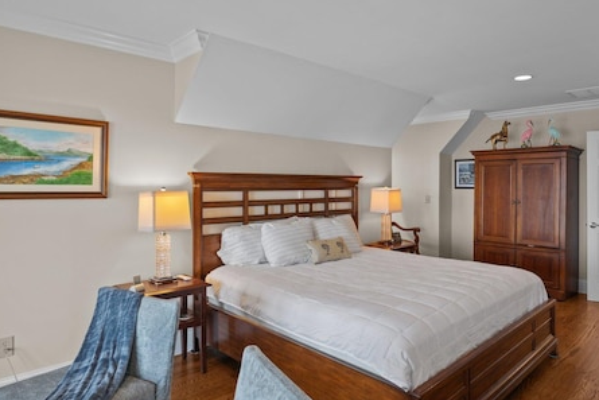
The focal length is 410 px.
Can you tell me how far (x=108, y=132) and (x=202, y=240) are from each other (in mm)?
1114

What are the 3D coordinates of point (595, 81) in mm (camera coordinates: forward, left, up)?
(3816, -2971, 1187)

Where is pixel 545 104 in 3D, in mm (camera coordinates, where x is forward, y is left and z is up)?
(4888, -3125, 1210)

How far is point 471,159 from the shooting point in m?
5.76

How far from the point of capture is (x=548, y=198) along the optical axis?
4613 mm

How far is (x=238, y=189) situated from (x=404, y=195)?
3190 mm

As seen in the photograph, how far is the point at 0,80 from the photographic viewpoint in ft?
9.14

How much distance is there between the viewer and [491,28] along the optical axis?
8.77ft

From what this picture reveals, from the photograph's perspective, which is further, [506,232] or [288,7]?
[506,232]

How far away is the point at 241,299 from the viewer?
3027 millimetres

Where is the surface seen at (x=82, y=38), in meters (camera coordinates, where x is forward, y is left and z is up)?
(3.01, 1.50, 1.14)

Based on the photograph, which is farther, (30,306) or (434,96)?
(434,96)

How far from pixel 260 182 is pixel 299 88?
968 millimetres

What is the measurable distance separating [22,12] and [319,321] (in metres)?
2.69

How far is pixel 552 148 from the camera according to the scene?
4.55 meters

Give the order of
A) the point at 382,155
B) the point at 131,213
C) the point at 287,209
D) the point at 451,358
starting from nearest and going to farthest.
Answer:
the point at 451,358 < the point at 131,213 < the point at 287,209 < the point at 382,155

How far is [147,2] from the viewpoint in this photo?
2.52 meters

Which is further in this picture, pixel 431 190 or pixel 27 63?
pixel 431 190

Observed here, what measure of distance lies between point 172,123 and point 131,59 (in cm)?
55

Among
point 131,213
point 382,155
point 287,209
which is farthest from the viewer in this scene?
point 382,155

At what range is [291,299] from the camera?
2.63 meters

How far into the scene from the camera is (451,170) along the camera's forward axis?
5985 mm

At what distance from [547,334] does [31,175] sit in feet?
12.8
